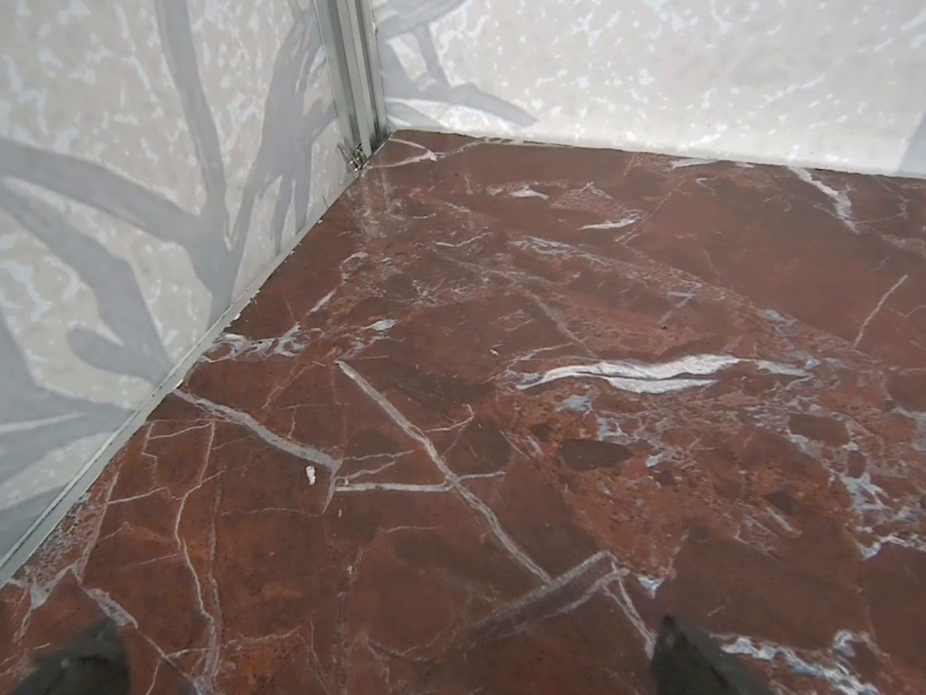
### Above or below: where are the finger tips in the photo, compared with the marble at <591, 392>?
Below.

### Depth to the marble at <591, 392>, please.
0.246 metres.

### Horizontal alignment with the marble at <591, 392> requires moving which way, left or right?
Right.

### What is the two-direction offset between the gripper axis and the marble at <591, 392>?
Right 0.095 metres, down 0.042 metres.

